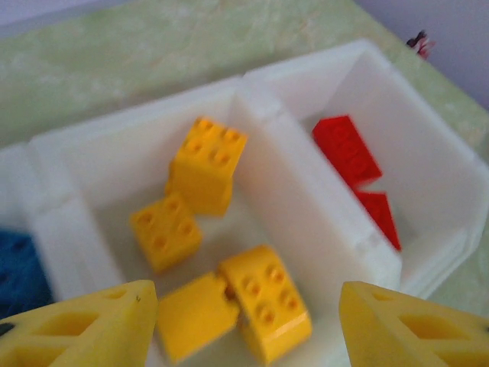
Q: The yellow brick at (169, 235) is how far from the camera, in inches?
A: Roughly 6.7 in.
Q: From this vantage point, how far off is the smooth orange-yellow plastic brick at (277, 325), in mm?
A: Roughly 161 mm.
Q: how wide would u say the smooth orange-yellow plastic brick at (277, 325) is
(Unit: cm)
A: Roughly 3.3 cm.
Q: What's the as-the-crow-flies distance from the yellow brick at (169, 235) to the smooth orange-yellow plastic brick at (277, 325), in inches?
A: Roughly 3.0 in.
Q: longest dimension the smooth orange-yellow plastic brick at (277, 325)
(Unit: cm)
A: Roughly 5.9 cm.
